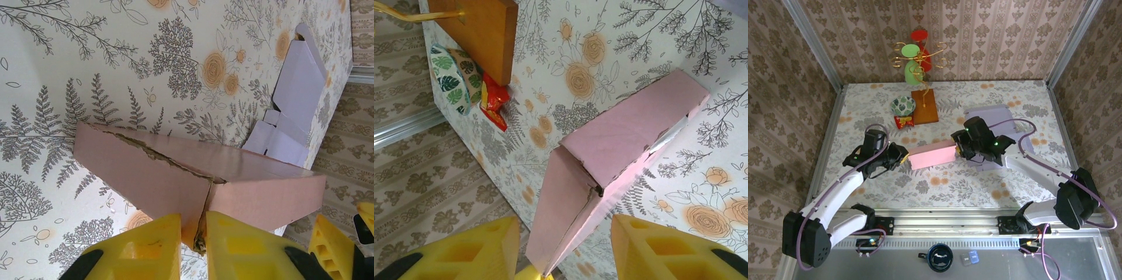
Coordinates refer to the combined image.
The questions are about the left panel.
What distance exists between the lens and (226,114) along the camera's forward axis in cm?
30.6

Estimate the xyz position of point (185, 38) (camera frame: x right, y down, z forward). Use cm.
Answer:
(-0.3, -10.0, 22.2)

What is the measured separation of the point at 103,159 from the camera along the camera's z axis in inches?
5.57

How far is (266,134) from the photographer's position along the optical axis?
370 mm

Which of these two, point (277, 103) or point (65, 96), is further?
point (277, 103)

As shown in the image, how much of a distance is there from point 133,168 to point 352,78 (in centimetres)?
90.6

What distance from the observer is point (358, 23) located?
602 mm

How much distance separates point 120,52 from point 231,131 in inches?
7.74

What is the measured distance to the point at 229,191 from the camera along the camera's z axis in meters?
0.095

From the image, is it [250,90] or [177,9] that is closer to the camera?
[177,9]

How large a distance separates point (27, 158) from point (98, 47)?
93mm

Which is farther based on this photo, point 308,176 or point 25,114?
point 308,176

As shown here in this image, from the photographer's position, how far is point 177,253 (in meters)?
0.070

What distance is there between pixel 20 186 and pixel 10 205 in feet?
0.047

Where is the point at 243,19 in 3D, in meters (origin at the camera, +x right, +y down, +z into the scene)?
(0.067, -0.148, 0.277)

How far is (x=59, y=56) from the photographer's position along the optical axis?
0.151 metres

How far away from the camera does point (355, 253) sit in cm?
23.8

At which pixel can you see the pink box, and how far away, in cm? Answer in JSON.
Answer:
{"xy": [146, 181], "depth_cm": 11.2}
